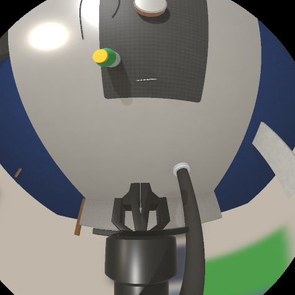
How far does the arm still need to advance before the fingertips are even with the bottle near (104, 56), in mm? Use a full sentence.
For the fingertips to be even with the bottle near (104, 56), the arm must advance 190 millimetres.
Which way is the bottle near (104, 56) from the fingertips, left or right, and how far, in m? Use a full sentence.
The sideways correction needed to align the end effector with the bottle near (104, 56) is 0.066 metres left.
